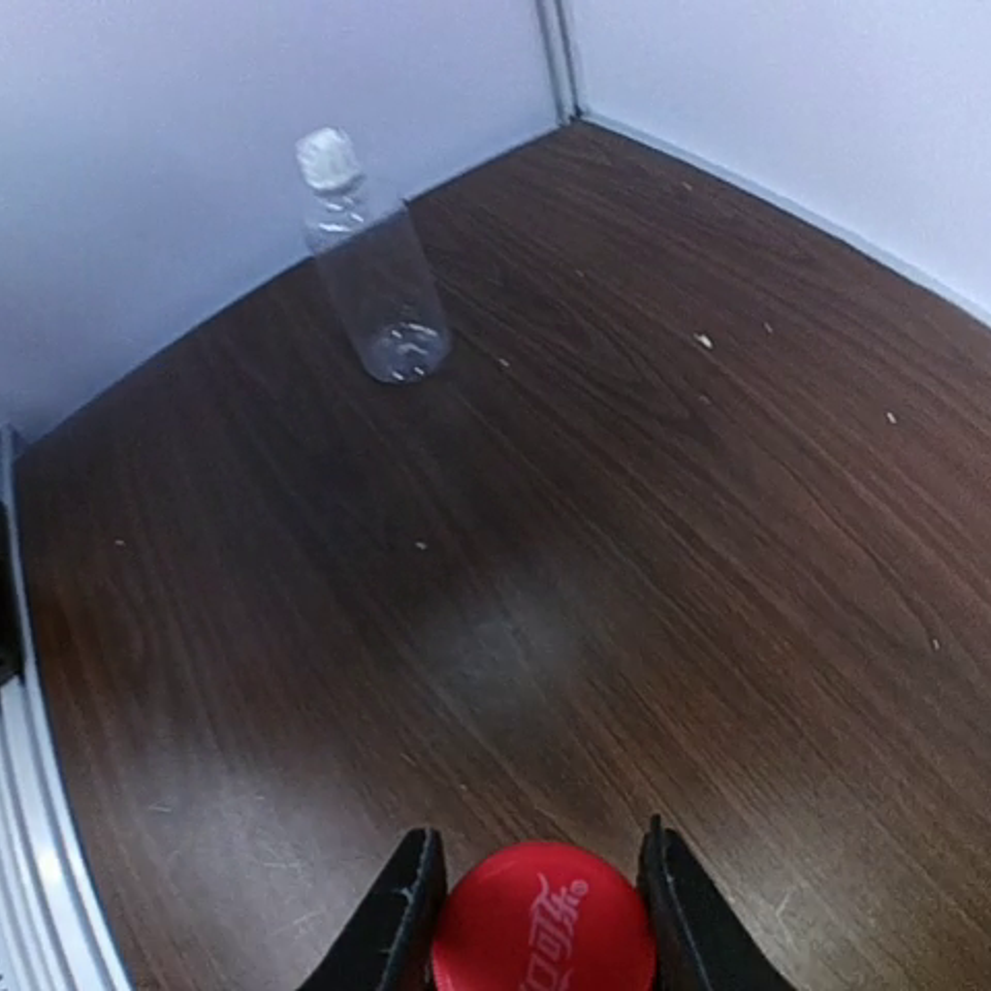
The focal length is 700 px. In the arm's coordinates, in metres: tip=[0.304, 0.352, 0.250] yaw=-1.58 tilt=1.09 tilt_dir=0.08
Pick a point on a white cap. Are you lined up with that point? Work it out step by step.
White cap: pixel (329, 166)
Spot straight below the gripper: (542, 867)
Offset right in the picture ≈ -0.124 m
Offset up in the picture ≈ 0.364 m
Picture right, in the arm's axes = (cos(yaw), sin(yaw)) = (cos(-1.58), sin(-1.58)) = (-0.009, -1.000)
Picture up, in the arm's axes = (-sin(yaw), cos(yaw)) = (1.000, -0.009)
Move = offset right · picture right + offset up · picture up = -0.124 · (-0.009, -1.000) + 0.364 · (1.000, -0.009) = (0.365, 0.121) m
New position = tip + move = (0.304, 0.352) + (0.365, 0.121) = (0.669, 0.473) m
Distance to move = √(0.365² + 0.121²) = 0.385 m
Lined up (within 0.02 m)? 0.385 ≥ 0.02, so no
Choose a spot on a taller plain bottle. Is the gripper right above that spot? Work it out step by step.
Taller plain bottle: pixel (362, 238)
Spot straight below the gripper: (542, 867)
Offset right in the picture ≈ -0.118 m
Offset up in the picture ≈ 0.355 m
Picture right, in the arm's axes = (cos(yaw), sin(yaw)) = (cos(-1.58), sin(-1.58)) = (-0.009, -1.000)
Picture up, in the arm's axes = (-sin(yaw), cos(yaw)) = (1.000, -0.009)
Move = offset right · picture right + offset up · picture up = -0.118 · (-0.009, -1.000) + 0.355 · (1.000, -0.009) = (0.356, 0.115) m
New position = tip + move = (0.304, 0.352) + (0.356, 0.115) = (0.660, 0.467) m
Distance to move = √(0.356² + 0.115²) = 0.374 m
Lined up (within 0.02 m)? 0.374 ≥ 0.02, so no
